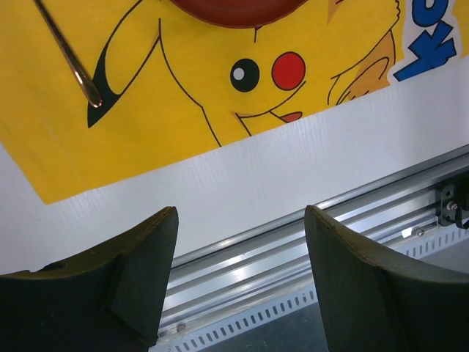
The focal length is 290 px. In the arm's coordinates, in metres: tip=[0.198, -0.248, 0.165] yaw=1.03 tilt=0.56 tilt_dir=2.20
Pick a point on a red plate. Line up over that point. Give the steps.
Red plate: pixel (231, 14)
Going straight down, the gripper lands at: (205, 144)
Error right in the image ≈ 0.027 m
Error up in the image ≈ 0.115 m
Image right, in the arm's axes = (cos(yaw), sin(yaw)) = (cos(1.03), sin(1.03)) = (0.515, 0.857)
Image up, in the arm's axes = (-sin(yaw), cos(yaw)) = (-0.857, 0.515)
Move = error right × image right + error up × image up = 0.027 × (0.515, 0.857) + 0.115 × (-0.857, 0.515) = (-0.085, 0.082) m
Target = tip + move = (0.198, -0.248) + (-0.085, 0.082) = (0.113, -0.166) m
Length of the move = √((-0.085)² + 0.082²) = 0.118 m
Lined up to begin with (within 0.02 m)? 0.118 ≥ 0.02, so no
